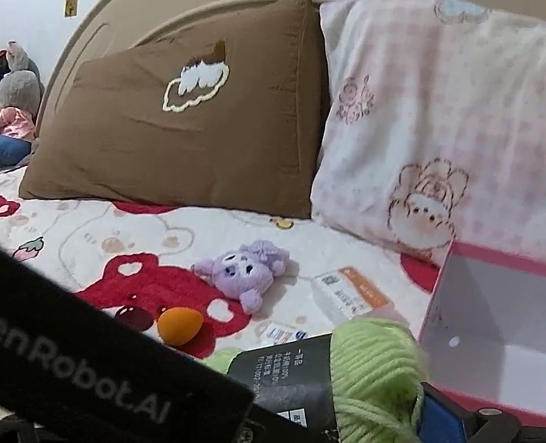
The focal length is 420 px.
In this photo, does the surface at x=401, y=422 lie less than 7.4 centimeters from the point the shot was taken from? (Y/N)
N
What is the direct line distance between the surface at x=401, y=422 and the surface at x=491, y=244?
I'd say 43.4 centimeters.
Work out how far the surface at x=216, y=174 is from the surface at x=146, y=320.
It comes to 28.9 centimeters.
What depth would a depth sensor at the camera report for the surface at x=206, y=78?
About 67.6 centimeters.
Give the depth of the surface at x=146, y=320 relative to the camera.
Close to 45.3 centimeters.
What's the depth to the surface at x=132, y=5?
It's roughly 85.9 centimeters from the lens.
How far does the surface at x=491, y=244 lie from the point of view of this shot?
46.9 centimeters.
